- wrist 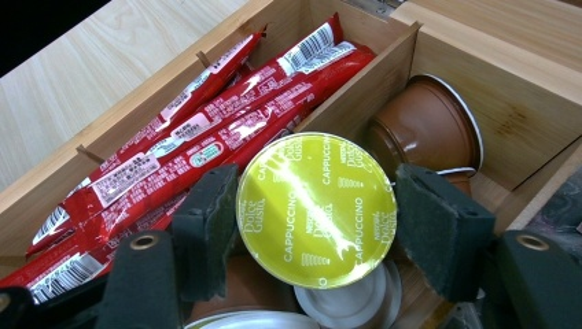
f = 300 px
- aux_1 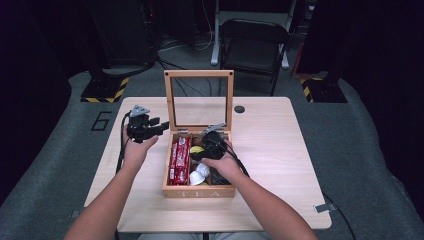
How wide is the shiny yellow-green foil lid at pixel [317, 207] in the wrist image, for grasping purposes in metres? My estimate is 0.046 m.
